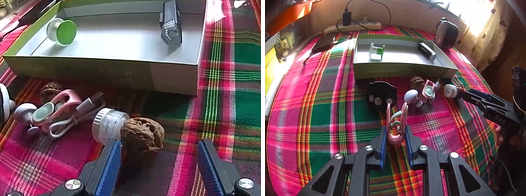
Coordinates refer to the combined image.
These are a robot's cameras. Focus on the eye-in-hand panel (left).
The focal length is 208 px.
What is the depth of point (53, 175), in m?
0.142
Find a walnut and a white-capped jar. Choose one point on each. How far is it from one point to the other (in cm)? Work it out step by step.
Walnut: pixel (143, 132), depth: about 13.1 cm
White-capped jar: pixel (110, 123), depth: about 13.9 cm
Difference in the image plane: about 2.4 cm
Depth difference = 13.9 - 13.1 = 0.8 cm
Distance = sqrt(difference in the image plane^2 + depth difference^2) = sqrt(2.4^2 + 0.8^2) = 2.5 cm
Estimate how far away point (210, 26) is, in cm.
24.9
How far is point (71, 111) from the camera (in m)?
0.166
